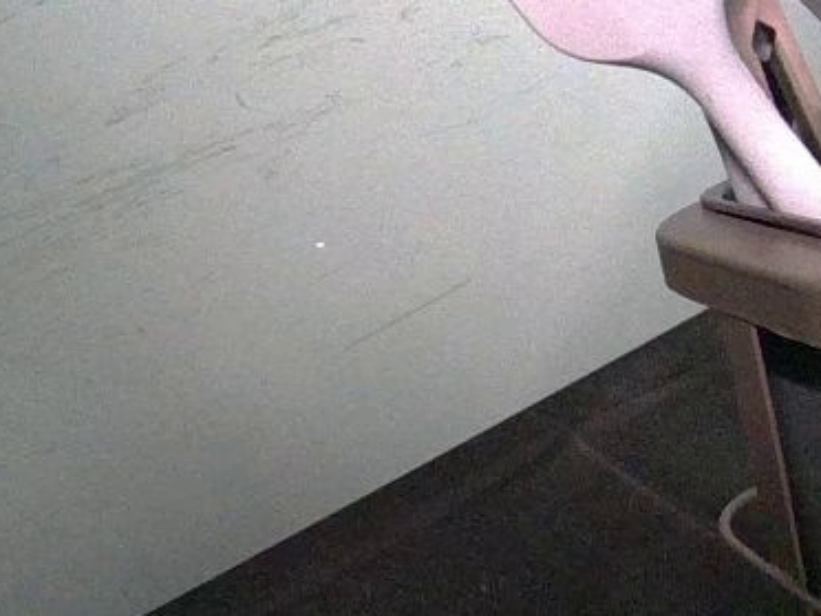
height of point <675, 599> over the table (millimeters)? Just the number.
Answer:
0
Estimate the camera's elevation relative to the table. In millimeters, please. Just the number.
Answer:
288
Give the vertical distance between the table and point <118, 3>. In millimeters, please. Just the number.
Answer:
223
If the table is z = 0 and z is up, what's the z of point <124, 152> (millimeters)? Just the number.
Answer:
131
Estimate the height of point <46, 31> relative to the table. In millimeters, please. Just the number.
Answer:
224
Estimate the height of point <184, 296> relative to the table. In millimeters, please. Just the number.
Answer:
17
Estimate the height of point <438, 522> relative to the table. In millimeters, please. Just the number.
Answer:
0
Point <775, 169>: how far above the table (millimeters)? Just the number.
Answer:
198
